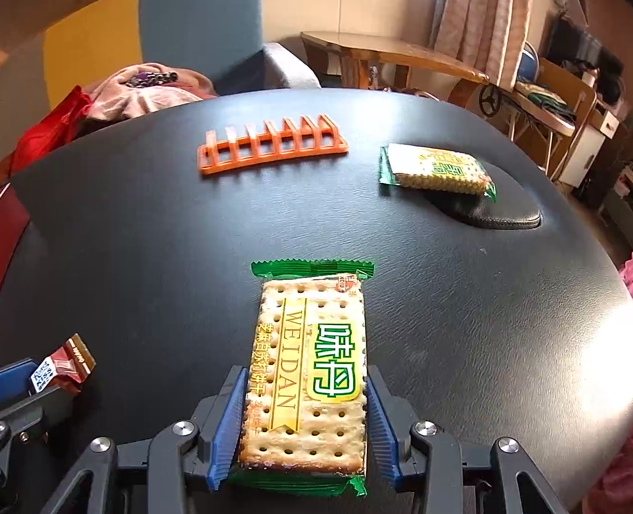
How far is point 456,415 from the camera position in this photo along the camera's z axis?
119 millimetres

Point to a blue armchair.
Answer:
[196,28]

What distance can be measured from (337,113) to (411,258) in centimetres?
24.3

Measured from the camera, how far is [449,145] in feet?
1.025

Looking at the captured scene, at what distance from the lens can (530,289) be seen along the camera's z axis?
177 mm

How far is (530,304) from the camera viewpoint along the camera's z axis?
0.168 m

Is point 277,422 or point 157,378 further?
point 157,378

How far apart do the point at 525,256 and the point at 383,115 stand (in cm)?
24.9

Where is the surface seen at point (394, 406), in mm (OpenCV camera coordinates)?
(26, 48, 84)

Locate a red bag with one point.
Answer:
(50, 127)

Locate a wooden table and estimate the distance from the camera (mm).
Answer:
(393, 54), 629 mm

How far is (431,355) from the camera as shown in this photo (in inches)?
5.54

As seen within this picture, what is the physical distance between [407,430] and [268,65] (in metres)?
0.823

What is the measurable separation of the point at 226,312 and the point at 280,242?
0.058m

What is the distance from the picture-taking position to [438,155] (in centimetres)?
24.1

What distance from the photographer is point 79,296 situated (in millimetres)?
150

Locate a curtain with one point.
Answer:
(469, 14)

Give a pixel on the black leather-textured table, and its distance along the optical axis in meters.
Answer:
(469, 324), 0.154 meters

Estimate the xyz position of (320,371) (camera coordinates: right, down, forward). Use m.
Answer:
(0.002, 0.043, 0.105)

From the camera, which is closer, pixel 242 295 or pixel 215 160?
pixel 242 295

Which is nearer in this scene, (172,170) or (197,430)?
(197,430)

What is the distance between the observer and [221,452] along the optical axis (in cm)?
6.6
